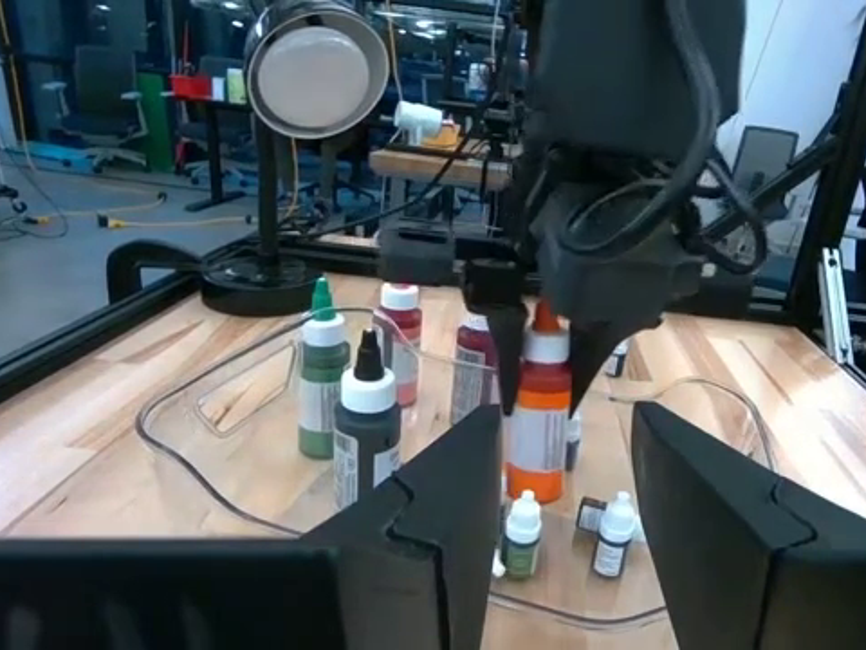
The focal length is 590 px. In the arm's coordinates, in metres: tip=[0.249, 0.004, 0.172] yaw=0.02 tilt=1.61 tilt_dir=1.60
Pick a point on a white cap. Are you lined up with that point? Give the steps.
White cap: at (524, 520)
Going straight down, the gripper lands: below the picture
Gap right in the picture ≈ 0.008 m
Gap up in the picture ≈ 0.170 m
Picture right, in the arm's axes = (cos(yaw), sin(yaw)) = (cos(0.02), sin(0.02)) = (1.000, 0.020)
Picture up, in the arm's axes = (-sin(yaw), cos(yaw)) = (-0.020, 1.000)
Move = gap right × picture right + gap up × picture up = 0.008 × (1.000, 0.020) + 0.170 × (-0.020, 1.000) = (0.005, 0.170) m
New position = tip + move = (0.249, 0.004) + (0.005, 0.170) = (0.254, 0.174) m
Length of the move = √(0.005² + 0.170²) = 0.170 m
Lined up (within 0.02 m)? 0.170 ≥ 0.02, so no
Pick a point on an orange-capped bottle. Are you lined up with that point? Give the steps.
Orange-capped bottle: at (536, 434)
Going straight down, the gripper lands: below the picture
Gap right in the picture ≈ 0.010 m
Gap up in the picture ≈ 0.185 m
Picture right, in the arm's axes = (cos(yaw), sin(yaw)) = (cos(0.02), sin(0.02)) = (1.000, 0.020)
Picture up, in the arm's axes = (-sin(yaw), cos(yaw)) = (-0.020, 1.000)
Move = gap right × picture right + gap up × picture up = 0.010 × (1.000, 0.020) + 0.185 × (-0.020, 1.000) = (0.006, 0.185) m
New position = tip + move = (0.249, 0.004) + (0.006, 0.185) = (0.255, 0.189) m
Length of the move = √(0.006² + 0.185²) = 0.185 m
Lined up (within 0.02 m)? 0.185 ≥ 0.02, so no
